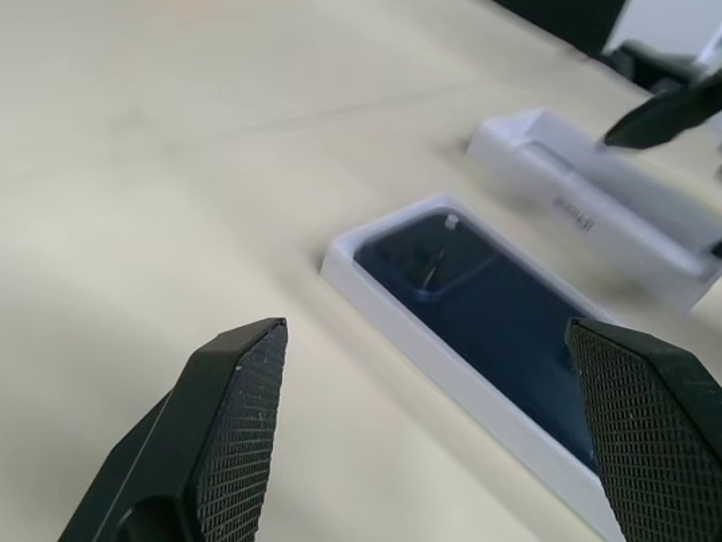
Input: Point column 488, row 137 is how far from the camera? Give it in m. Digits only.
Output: 0.352
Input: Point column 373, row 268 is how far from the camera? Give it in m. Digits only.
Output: 0.224
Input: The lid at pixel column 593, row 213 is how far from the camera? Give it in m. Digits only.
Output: 0.318
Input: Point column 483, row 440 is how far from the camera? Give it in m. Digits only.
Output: 0.195
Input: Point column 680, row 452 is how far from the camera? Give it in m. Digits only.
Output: 0.064
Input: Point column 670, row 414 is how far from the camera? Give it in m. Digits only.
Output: 0.066
